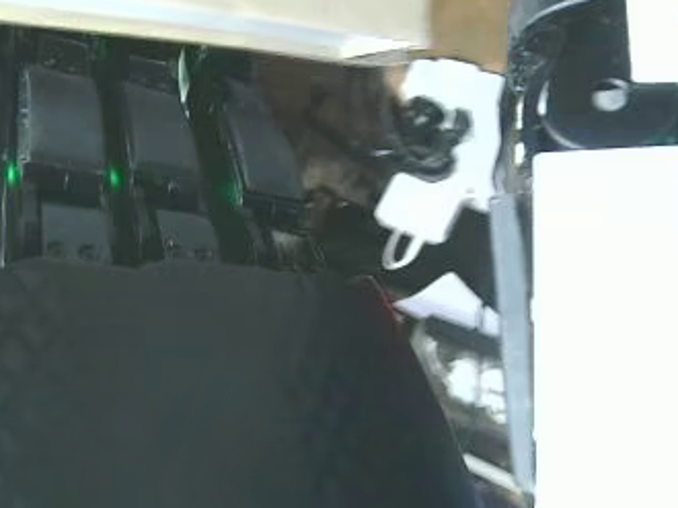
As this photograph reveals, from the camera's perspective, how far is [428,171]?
66.2cm

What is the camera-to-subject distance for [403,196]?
0.68 meters

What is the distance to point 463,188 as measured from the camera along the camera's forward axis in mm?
664

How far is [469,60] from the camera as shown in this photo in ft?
1.88
